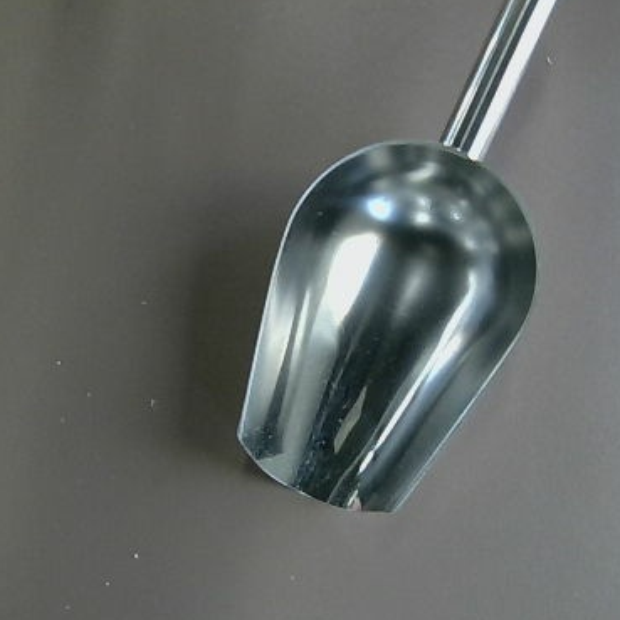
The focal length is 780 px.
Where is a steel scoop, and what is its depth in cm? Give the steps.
Location: (400, 293)
Endpoints: (314, 184), (531, 243)
Apparent span = sqrt((531 - 314)^2 + (243 - 184)^2) = 225 px
Actual span ≈ 8.4 cm
Distance = focal length * actual span / apparent span = 780 * 8.4 / 225 = 29.1 cm
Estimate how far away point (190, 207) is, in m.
0.333
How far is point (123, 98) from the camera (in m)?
0.338
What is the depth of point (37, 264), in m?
0.332
